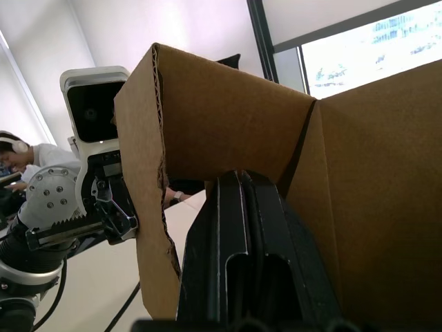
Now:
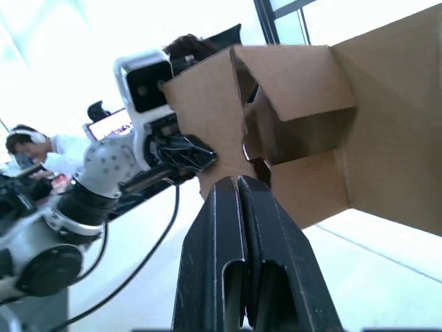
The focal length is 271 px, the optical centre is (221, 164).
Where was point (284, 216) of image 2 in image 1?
on the gripper
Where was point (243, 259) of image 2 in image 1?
on the gripper
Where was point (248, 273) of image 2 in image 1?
on the gripper
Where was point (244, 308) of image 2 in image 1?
on the gripper
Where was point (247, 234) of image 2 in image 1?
on the gripper
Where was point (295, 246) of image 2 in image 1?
on the gripper
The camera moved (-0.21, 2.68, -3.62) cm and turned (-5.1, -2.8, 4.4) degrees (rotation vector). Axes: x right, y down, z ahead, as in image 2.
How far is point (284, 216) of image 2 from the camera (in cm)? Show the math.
Match in image 1: it moves with the camera, so can't triangulate
Depth ~ 7.1 cm
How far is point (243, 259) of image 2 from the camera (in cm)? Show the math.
Match in image 1: it moves with the camera, so can't triangulate
Depth ~ 5.9 cm
